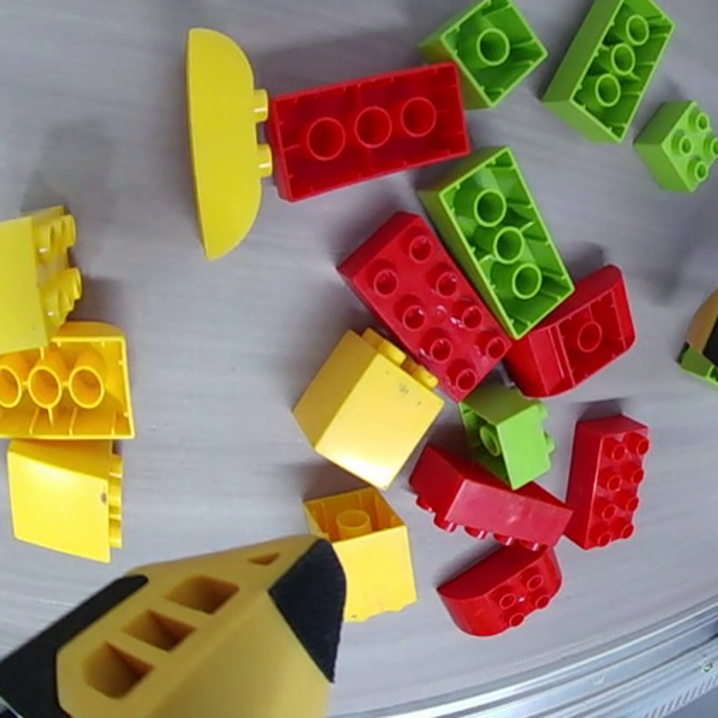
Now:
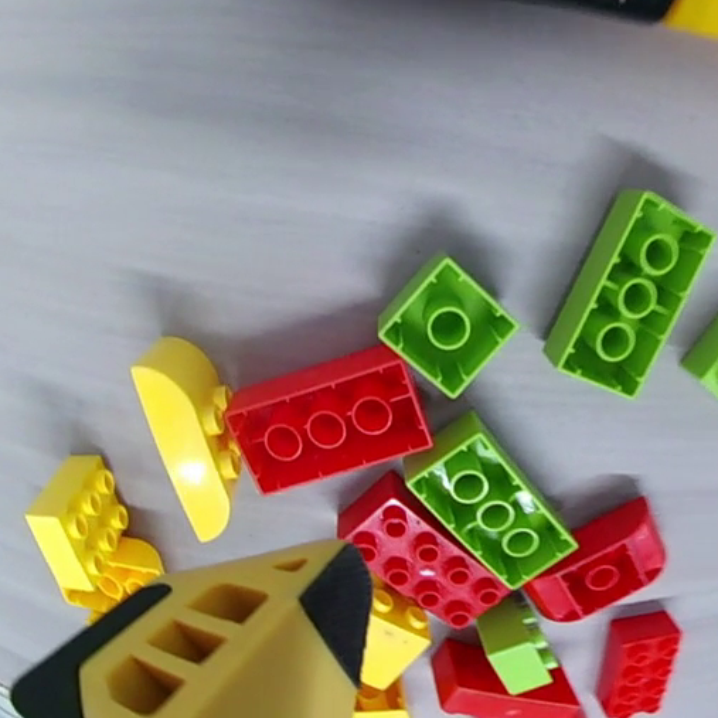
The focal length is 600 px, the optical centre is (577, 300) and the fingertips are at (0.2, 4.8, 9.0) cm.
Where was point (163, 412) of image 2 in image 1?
[213, 83]
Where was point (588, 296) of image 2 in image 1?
[590, 49]
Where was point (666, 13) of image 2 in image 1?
out of view
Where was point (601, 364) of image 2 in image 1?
[597, 106]
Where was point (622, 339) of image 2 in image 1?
[612, 88]
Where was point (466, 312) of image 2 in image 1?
[507, 35]
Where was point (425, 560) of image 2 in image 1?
[444, 293]
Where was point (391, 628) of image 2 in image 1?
[407, 381]
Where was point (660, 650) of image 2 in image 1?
[631, 447]
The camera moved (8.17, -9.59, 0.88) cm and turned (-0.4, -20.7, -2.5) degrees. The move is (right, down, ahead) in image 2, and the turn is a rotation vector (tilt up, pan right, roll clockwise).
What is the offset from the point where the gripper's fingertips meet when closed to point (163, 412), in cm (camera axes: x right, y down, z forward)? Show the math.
In image 1: (213, 83)
Lens distortion: too large to triangulate
Depth by eye ≈ 14.3 cm
Right of the camera ≈ -12.5 cm
Down from the camera ≈ 3.4 cm
Offset = (right, down, depth) - fingertips = (-12.5, 3.4, 14.3) - (0.2, 4.8, 9.0) = (-12.7, -1.4, 5.3) cm
Between the fingers? no
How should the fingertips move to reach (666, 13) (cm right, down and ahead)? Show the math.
In image 1: out of view, so can't triangulate
Depth by eye ≈ 16.3 cm
Right of the camera ≈ 2.7 cm
Down from the camera ≈ -8.6 cm
Offset = (right, down, depth) - fingertips = (2.7, -8.6, 16.3) - (0.2, 4.8, 9.0) = (2.5, -13.4, 7.3) cm
Between the fingers? no
